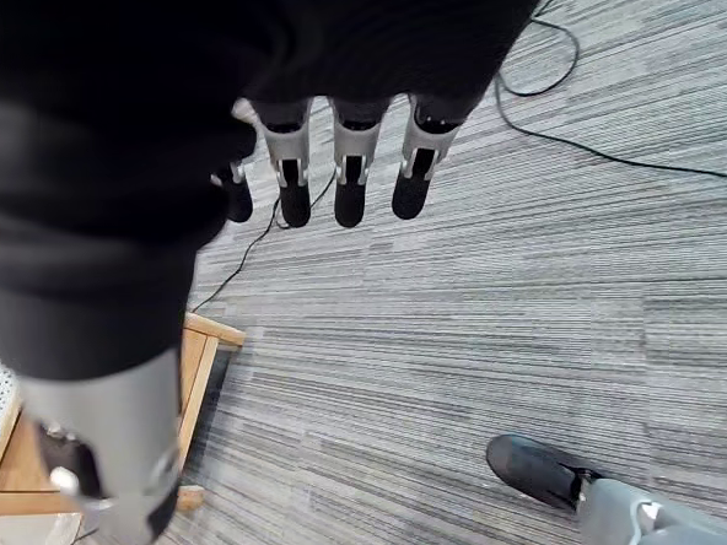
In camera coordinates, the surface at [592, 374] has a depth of 513 millimeters.
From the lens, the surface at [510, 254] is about 636 millimeters away.
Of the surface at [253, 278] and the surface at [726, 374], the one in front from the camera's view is the surface at [726, 374].
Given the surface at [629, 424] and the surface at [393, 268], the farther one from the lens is the surface at [393, 268].
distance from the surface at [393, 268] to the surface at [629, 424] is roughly 435 millimeters
